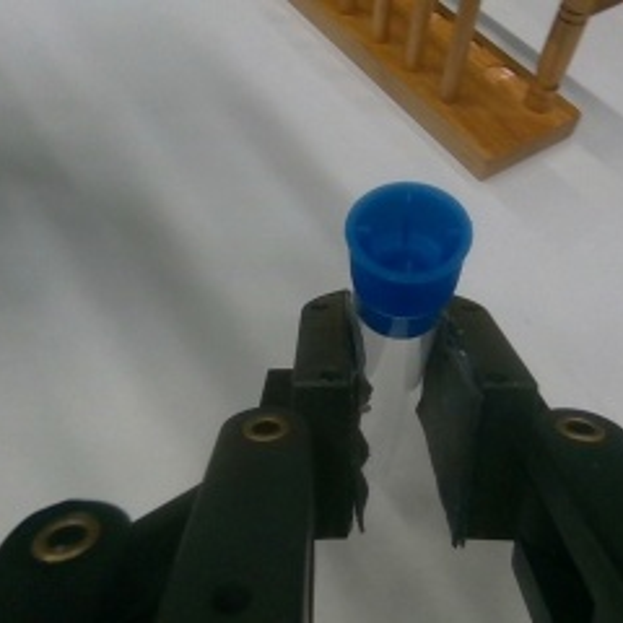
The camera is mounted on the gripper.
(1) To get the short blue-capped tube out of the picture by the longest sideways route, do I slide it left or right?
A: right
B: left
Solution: B
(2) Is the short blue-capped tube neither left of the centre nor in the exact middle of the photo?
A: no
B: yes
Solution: B
